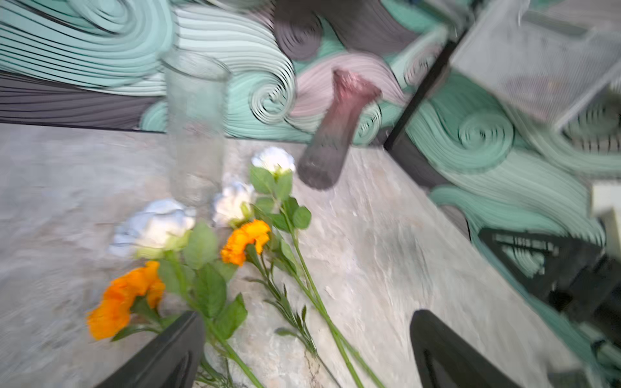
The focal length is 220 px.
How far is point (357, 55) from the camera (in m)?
0.566
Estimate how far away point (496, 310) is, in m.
0.452
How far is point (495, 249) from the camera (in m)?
0.260
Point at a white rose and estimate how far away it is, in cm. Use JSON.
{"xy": [272, 158], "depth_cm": 43.0}
